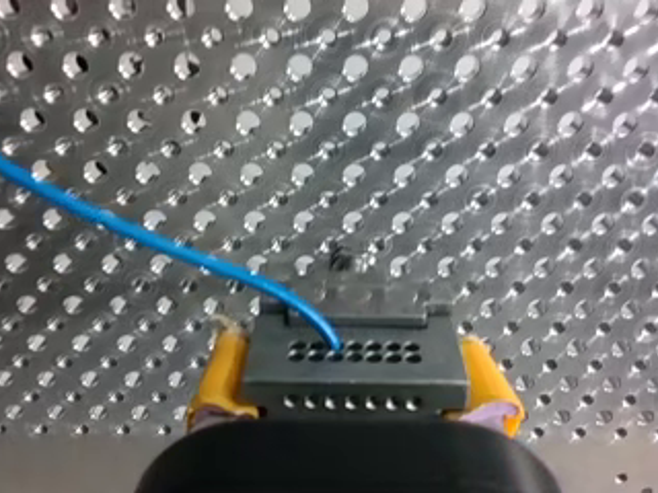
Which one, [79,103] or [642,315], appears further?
[642,315]

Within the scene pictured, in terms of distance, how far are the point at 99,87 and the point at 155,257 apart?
7.0cm

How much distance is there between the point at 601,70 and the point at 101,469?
289mm

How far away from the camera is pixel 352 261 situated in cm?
25.3

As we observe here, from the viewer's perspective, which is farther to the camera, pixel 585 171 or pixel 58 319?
pixel 58 319

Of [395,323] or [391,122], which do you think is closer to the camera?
[395,323]

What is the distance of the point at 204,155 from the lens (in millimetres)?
239

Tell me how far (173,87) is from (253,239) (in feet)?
0.216

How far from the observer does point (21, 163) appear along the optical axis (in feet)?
0.797

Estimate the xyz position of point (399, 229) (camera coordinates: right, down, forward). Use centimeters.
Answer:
(2.9, -0.7, 25.1)

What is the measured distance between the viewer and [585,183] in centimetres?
24.0

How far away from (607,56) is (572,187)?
0.162ft

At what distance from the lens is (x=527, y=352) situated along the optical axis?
27.8 cm

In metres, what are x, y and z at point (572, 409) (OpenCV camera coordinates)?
(0.115, 0.077, 0.289)

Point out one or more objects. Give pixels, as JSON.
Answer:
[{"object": "dark grey connector", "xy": [356, 368]}, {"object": "blue cable", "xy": [114, 222]}]

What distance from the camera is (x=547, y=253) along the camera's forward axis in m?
0.254

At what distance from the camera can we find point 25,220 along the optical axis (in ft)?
0.831

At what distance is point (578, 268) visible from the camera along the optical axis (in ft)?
0.842
